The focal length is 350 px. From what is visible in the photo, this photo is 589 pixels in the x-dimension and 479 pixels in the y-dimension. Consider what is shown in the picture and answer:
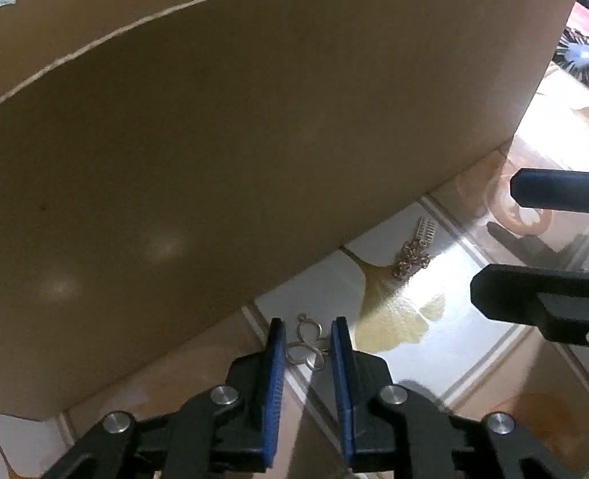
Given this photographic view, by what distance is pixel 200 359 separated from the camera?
0.13m

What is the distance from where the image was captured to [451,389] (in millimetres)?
115

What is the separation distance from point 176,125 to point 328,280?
0.327 ft

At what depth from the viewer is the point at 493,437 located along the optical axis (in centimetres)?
5.8

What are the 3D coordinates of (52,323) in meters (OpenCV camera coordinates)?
(-0.062, 0.021, 0.073)

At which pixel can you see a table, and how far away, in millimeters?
[454, 371], 118 millimeters

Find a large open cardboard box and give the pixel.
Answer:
(204, 155)

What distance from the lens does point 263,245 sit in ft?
0.35

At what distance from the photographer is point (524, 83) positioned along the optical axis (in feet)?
0.42

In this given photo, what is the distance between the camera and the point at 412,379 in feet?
0.39

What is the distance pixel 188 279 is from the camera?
0.10 m

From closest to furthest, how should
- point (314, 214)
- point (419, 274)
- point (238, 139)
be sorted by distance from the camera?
1. point (238, 139)
2. point (314, 214)
3. point (419, 274)

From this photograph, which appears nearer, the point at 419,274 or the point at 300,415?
the point at 300,415

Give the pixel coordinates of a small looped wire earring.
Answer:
(306,340)

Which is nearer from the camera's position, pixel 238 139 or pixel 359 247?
pixel 238 139

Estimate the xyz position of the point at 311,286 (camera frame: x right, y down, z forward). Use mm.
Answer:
(7, 19, 141)

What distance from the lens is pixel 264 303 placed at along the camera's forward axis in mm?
138

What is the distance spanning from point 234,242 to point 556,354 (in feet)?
0.46

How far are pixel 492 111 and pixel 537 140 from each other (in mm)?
80

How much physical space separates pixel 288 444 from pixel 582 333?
0.329 feet
